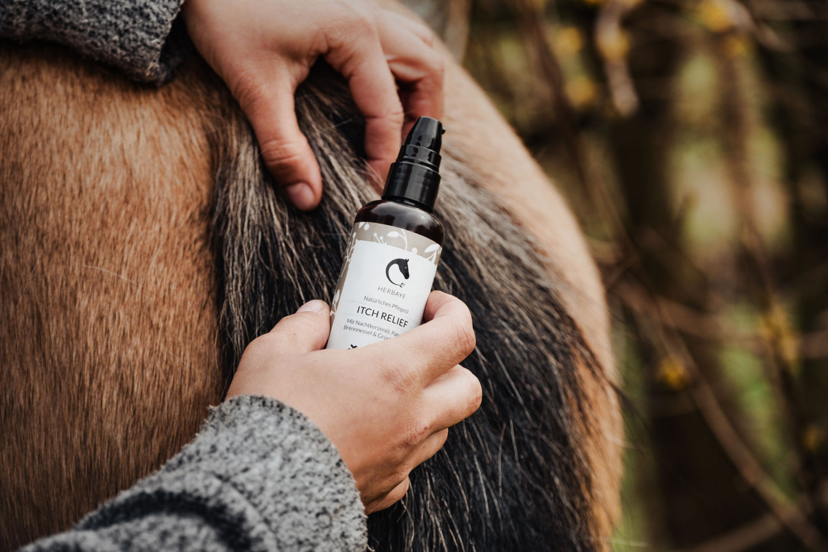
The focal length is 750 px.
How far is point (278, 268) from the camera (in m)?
0.415
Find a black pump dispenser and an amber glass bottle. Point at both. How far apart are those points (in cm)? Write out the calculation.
Black pump dispenser: at (417, 166), depth ≈ 37.4 cm
Amber glass bottle: at (392, 249), depth ≈ 35.4 cm
Gap across the image ≈ 4.3 cm
Depth gap = 37.4 - 35.4 = 2.0 cm
Distance = √(gap across the image² + depth gap²) = √(4.3² + 2.0²) = 4.7 cm
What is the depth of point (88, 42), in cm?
40.5
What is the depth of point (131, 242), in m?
0.406
